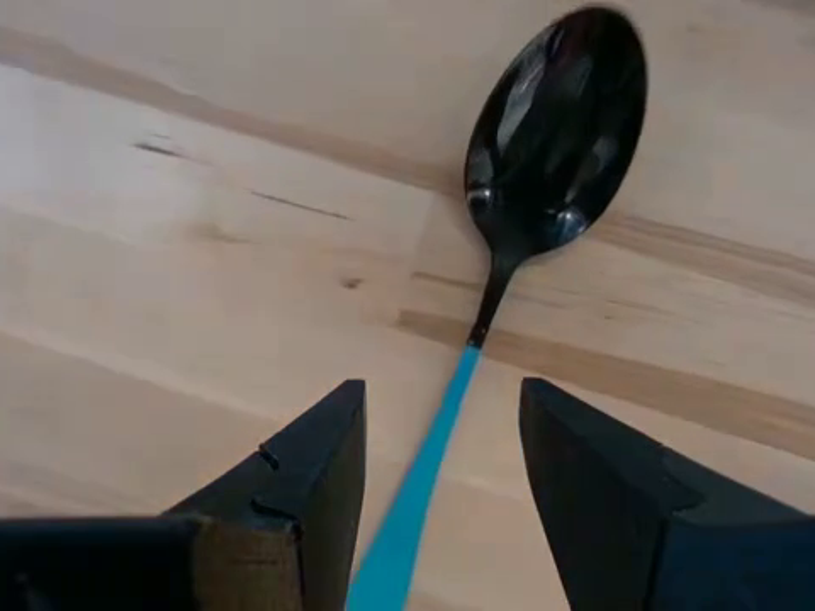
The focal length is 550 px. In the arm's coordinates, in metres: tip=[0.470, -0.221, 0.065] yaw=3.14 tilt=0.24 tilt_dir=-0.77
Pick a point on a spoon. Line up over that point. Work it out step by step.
Spoon: pixel (496, 297)
Going straight down, the gripper lands at: (466, 325)
Offset right in the picture ≈ 0.008 m
Offset up in the picture ≈ 0.009 m
Picture right, in the arm's axes = (cos(yaw), sin(yaw)) = (cos(3.14), sin(3.14)) = (-1.000, 0.002)
Picture up, in the arm's axes = (-sin(yaw), cos(yaw)) = (-0.002, -1.000)
Move = offset right × picture right + offset up × picture up = 0.008 × (-1.000, 0.002) + 0.009 × (-0.002, -1.000) = (-0.008, -0.009) m
New position = tip + move = (0.470, -0.221) + (-0.008, -0.009) = (0.462, -0.230) m
Distance to move = √((-0.008)² + (-0.009)²) = 0.012 m
Lined up to begin with (within 0.02 m)? 0.012 < 0.02, so yes
